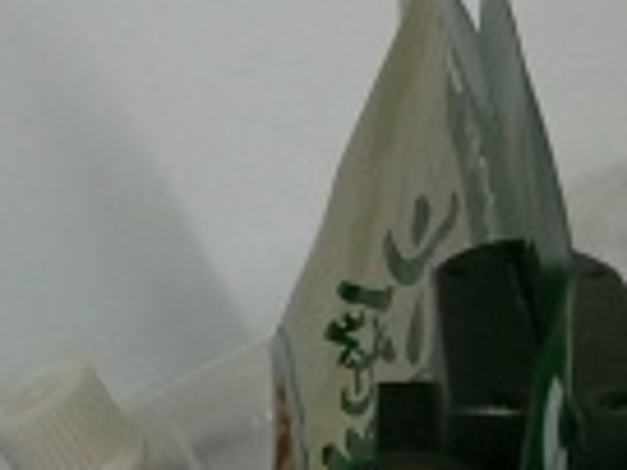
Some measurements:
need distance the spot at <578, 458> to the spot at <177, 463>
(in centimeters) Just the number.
24.1
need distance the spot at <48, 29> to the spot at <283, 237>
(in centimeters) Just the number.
10.6
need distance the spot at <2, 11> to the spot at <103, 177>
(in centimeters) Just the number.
6.9
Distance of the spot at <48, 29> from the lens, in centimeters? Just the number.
35.0
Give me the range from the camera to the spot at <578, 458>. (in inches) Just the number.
3.0
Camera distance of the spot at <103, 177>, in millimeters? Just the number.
334
